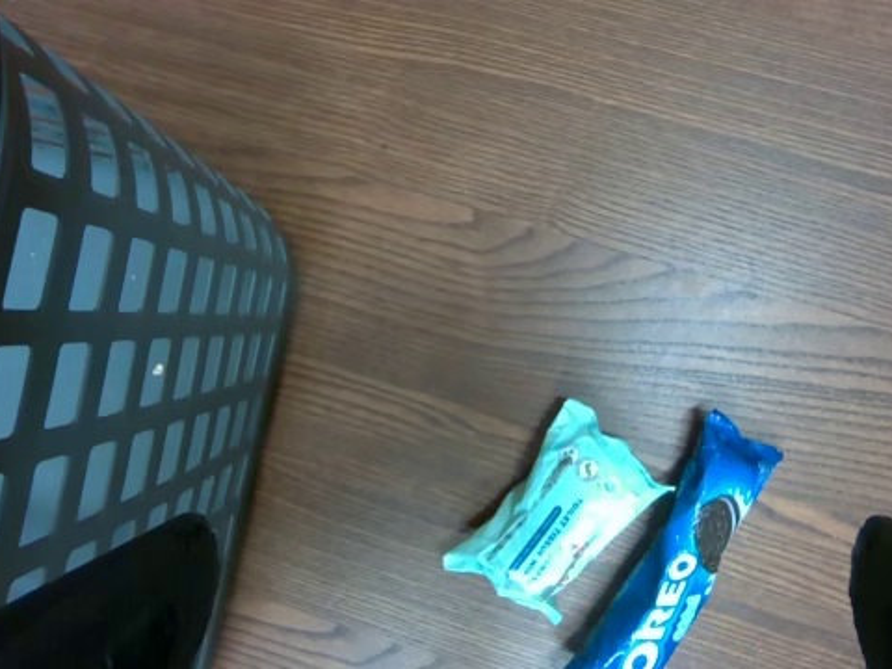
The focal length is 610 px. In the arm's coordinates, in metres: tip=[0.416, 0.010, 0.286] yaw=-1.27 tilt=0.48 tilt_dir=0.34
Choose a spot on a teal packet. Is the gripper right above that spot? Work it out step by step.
Teal packet: pixel (588, 489)
Where the gripper would land: (535, 398)
Offset right in the image ≈ 0.031 m
Offset up in the image ≈ -0.051 m
Image right, in the arm's axes = (cos(yaw), sin(yaw)) = (cos(-1.27), sin(-1.27)) = (0.296, -0.955)
Image up, in the arm's axes = (-sin(yaw), cos(yaw)) = (0.955, 0.296)
Move = offset right × image right + offset up × image up = 0.031 × (0.296, -0.955) + (-0.051) × (0.955, 0.296) = (-0.040, -0.045) m
Target = tip + move = (0.416, 0.010) + (-0.040, -0.045) = (0.376, -0.035) m
Distance to move = √((-0.040)² + (-0.045)²) = 0.060 m
Lined up (within 0.02 m)? 0.060 ≥ 0.02, so no
